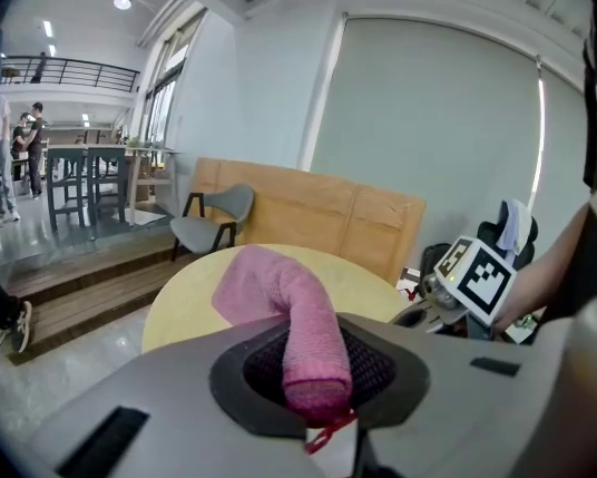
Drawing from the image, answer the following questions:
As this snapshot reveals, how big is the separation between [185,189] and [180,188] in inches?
3.23

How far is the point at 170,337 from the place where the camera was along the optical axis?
0.677 ft

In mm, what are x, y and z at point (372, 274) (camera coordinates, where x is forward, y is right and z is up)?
(526, 246, -123)

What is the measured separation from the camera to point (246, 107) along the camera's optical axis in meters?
1.207

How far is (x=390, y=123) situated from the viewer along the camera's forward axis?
89.2 cm

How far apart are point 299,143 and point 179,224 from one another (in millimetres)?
1045

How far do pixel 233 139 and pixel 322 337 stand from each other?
1694 mm

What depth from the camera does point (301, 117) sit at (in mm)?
1019

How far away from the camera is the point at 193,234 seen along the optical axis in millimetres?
1054

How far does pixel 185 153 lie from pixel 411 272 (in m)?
2.693

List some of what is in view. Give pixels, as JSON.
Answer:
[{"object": "cloth", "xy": [290, 304]}]

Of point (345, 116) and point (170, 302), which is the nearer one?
point (170, 302)

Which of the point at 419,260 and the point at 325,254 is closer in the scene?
the point at 325,254

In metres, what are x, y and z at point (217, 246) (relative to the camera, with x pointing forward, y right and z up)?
(1.054, -0.529, -0.055)

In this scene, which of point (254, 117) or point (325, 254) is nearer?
point (325, 254)

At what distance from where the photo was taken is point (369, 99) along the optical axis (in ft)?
2.973

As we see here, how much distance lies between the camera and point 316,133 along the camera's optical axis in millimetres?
1135

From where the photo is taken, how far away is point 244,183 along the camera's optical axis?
4.238ft
